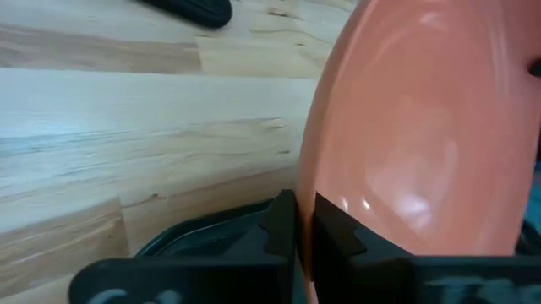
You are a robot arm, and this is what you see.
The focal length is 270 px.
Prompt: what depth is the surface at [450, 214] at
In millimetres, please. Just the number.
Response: 191

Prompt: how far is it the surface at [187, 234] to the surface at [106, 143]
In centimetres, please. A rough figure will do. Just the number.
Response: 9

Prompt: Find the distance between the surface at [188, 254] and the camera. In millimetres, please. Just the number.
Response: 206

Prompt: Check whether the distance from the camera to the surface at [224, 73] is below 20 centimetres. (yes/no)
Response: No

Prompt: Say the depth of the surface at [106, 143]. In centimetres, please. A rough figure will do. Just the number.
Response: 19

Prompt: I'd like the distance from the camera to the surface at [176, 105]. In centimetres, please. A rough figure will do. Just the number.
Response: 23

